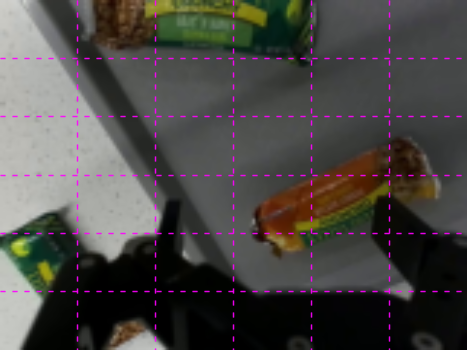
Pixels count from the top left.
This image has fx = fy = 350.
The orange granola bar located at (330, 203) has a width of 42 millimetres.
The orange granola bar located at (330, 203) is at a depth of 236 millimetres.
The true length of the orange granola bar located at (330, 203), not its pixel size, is 123 millimetres.
